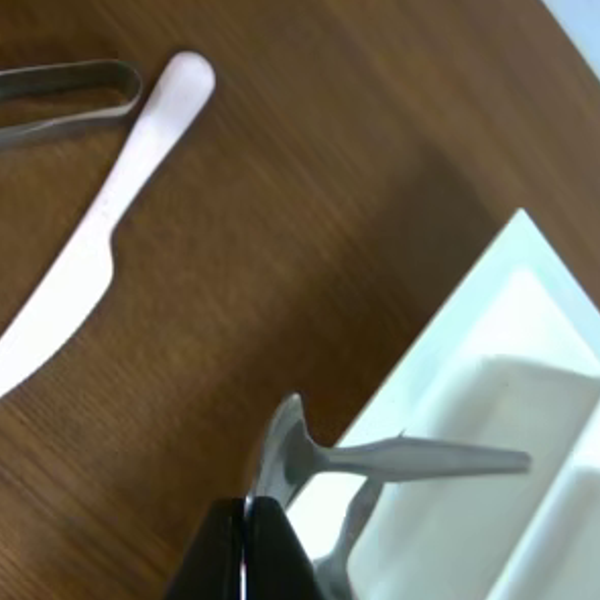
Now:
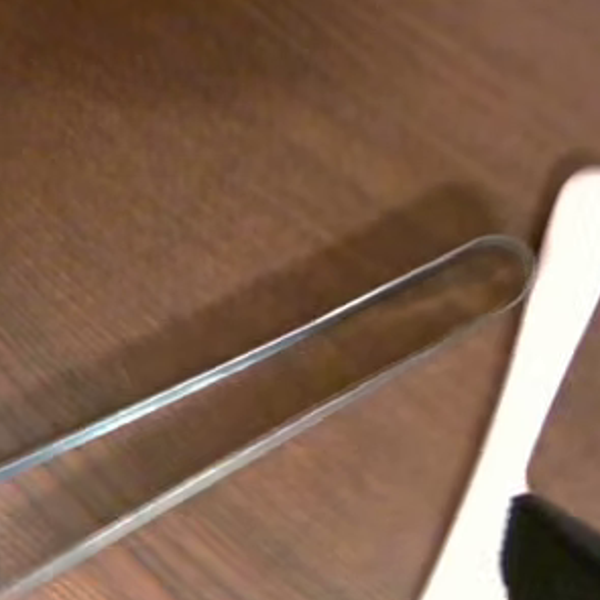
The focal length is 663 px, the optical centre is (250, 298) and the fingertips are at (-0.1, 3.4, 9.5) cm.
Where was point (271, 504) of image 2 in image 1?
out of view
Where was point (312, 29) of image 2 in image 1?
out of view
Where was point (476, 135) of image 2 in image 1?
[126, 11]
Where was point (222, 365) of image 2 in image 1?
out of view
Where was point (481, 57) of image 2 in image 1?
out of view
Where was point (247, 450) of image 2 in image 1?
out of view
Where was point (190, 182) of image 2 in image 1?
out of view
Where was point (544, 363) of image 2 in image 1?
[140, 163]
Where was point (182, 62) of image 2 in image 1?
out of view
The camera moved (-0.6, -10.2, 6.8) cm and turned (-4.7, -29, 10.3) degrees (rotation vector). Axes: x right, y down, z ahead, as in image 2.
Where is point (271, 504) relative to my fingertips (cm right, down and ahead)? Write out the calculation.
Match in image 1: out of view, so can't triangulate
Depth ≈ 20.4 cm
Right of the camera = (x - centre x) · depth / focal length = (271 - 250) · 20.4 / 663 = 0.6 cm
Down from the camera = (y - centre y) · depth / focal length = (504 - 298) · 20.4 / 663 = 6.3 cm
From the fingertips = (right, down, depth) - fingertips = (0.6, 6.3, 20.4) - (-0.1, 3.4, 9.5) = (0.7, 2.9, 10.9) cm
Between the fingers? no
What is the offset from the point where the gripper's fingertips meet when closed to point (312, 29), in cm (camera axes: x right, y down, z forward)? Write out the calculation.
Match in image 1: out of view, so can't triangulate
Depth ≈ 22.4 cm
Right of the camera = (x - centre x) · depth / focal length = (312 - 250) · 22.4 / 663 = 2.1 cm
Down from the camera = (y - centre y) · depth / focal length = (29 - 298) · 22.4 / 663 = -9.1 cm
From the fingertips = (right, down, depth) - fingertips = (2.1, -9.1, 22.4) - (-0.1, 3.4, 9.5) = (2.2, -12.5, 12.9) cm
Between the fingers? no
